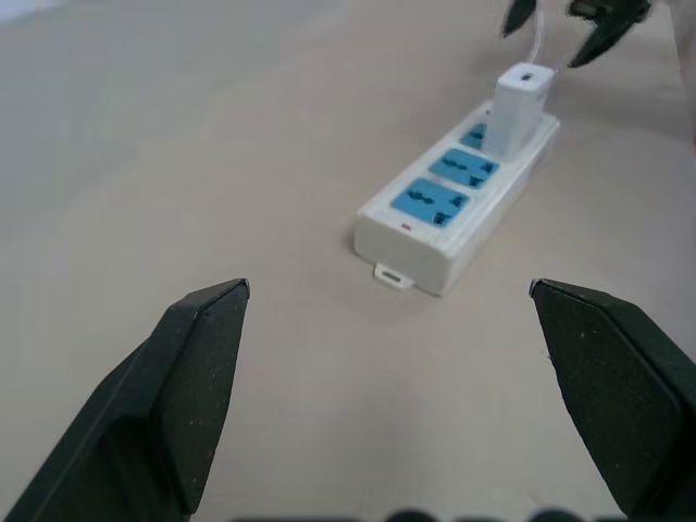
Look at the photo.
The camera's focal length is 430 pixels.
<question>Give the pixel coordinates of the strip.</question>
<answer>(457,200)</answer>
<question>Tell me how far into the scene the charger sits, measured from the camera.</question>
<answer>Somewhere near 26.2 cm.</answer>
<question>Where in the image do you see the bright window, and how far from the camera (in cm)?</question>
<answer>The camera can't see the bright window from here.</answer>
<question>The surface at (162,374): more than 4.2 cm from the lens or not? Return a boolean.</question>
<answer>True</answer>
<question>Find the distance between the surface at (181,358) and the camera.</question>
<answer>Roughly 6.5 cm from the viewpoint.</answer>
